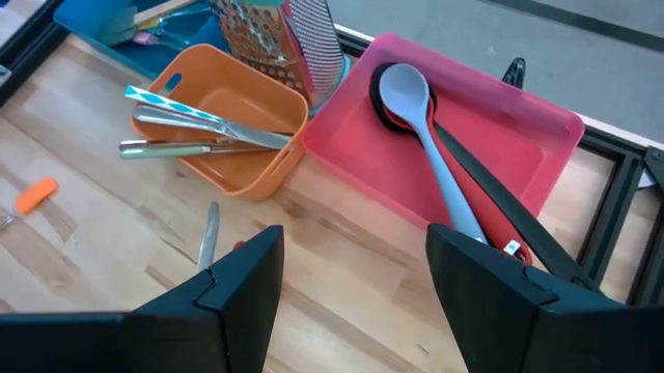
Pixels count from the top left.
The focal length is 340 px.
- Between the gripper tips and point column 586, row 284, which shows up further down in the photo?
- point column 586, row 284
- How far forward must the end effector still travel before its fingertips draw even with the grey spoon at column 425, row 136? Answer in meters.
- 0.28 m
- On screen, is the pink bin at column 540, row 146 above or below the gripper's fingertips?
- above
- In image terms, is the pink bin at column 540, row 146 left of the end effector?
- no
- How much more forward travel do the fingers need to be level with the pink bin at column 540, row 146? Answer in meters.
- 0.30 m
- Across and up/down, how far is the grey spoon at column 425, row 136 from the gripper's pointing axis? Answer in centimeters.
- right: 10 cm, down: 3 cm
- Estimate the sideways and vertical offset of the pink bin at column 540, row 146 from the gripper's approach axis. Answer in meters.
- right: 0.24 m, down: 0.04 m
